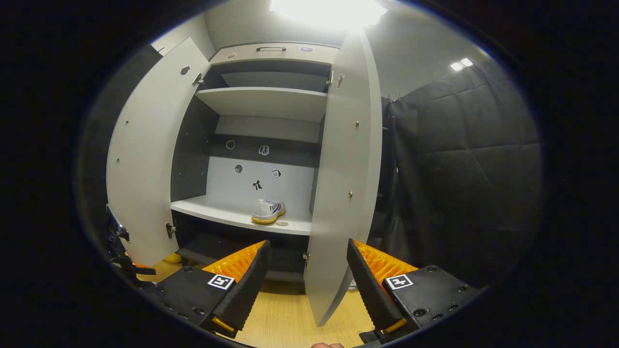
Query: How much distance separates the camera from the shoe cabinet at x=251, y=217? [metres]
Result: ~0.413 metres.
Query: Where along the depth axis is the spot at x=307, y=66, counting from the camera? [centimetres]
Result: ~42.9 centimetres.
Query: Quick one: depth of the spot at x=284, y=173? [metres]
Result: ~0.650 metres.
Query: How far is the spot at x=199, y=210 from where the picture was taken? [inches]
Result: ~15.5 inches.
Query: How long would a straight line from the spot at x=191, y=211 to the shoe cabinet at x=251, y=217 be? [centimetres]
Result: ~20.2 centimetres.
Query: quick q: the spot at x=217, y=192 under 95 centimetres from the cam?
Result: Yep.
